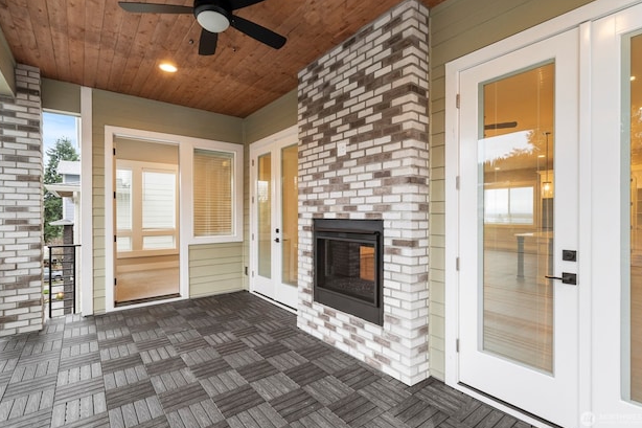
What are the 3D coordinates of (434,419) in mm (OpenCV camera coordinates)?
(754, 1362, 2044)

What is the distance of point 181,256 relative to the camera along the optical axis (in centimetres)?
488

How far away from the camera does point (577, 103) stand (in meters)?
1.82

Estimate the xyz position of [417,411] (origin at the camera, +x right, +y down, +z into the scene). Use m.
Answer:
(0.67, 1.36, 2.12)

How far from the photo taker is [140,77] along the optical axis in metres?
3.91

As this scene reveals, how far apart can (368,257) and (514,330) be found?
1243 millimetres

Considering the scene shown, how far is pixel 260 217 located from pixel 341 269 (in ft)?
7.49

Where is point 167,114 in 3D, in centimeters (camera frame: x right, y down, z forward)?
(-237, -154, 479)

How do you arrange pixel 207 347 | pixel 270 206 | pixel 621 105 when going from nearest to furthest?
pixel 621 105, pixel 207 347, pixel 270 206

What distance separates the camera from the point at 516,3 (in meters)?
2.08

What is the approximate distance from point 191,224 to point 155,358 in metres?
2.40

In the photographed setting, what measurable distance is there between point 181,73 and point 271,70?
44.2 inches

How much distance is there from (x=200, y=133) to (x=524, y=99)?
4.54 meters

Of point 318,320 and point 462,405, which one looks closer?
point 462,405

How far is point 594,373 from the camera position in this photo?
1756mm

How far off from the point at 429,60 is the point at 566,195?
4.91 feet

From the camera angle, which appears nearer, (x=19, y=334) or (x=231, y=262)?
(x=19, y=334)

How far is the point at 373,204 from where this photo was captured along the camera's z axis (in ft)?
9.00

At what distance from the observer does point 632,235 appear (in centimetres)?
167

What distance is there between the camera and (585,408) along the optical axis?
1.78m

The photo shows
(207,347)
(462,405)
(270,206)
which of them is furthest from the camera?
(270,206)

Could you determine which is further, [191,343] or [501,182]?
[191,343]

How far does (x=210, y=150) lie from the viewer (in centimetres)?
521
